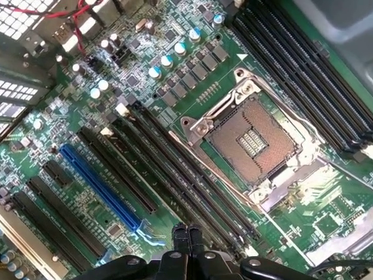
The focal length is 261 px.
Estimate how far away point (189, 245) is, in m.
0.130
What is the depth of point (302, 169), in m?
0.196
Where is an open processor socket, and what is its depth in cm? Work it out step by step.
Location: (253, 139)
Endpoints: (217, 102), (291, 184)
Size in the image = √((291 − 217)² + (184 − 102)²) = 110 px
True size ≈ 8.5 cm
Distance = focal length × true size / size in the image = 261 × 8.5 / 110 = 20.2 cm
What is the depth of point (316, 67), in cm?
19.6
